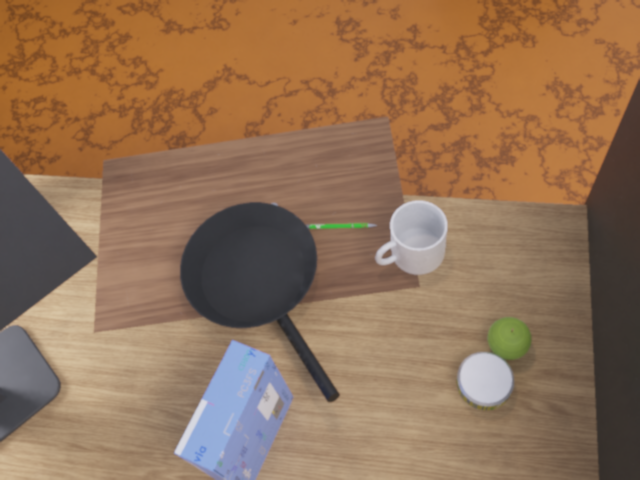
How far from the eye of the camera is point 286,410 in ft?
3.61

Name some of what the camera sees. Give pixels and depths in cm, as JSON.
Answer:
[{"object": "mug", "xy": [418, 234], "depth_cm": 122.0}, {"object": "can", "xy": [485, 381], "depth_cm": 105.7}]

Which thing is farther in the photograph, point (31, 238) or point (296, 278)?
point (296, 278)

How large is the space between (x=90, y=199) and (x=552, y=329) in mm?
879

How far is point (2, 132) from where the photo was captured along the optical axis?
2384 mm

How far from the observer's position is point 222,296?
120.9 cm

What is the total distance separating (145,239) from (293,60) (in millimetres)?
1278

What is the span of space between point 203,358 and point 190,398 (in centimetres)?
6.9

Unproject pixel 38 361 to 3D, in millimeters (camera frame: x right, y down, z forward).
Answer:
(-482, 208, 1186)

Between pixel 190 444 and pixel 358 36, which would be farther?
pixel 358 36

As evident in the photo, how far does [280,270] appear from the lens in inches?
48.00

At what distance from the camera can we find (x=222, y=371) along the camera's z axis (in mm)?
924

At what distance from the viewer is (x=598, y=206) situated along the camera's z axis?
112.3cm

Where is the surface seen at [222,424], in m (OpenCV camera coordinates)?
(-0.125, 0.237, 0.891)

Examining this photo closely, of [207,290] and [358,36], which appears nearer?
[207,290]

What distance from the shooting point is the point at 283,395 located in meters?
1.05

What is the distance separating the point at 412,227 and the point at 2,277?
665mm

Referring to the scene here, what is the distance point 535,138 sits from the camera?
2122mm
